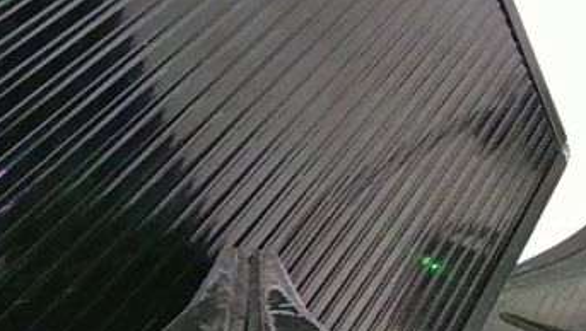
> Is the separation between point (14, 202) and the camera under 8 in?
yes
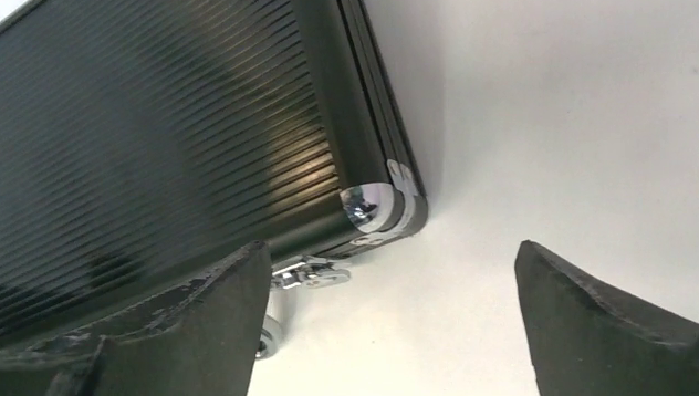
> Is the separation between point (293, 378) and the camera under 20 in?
yes
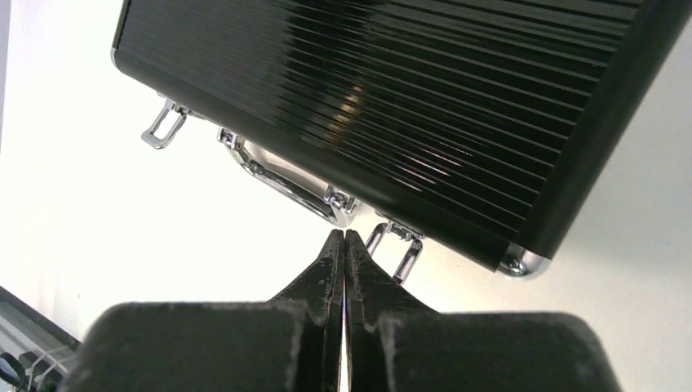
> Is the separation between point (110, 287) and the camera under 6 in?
no
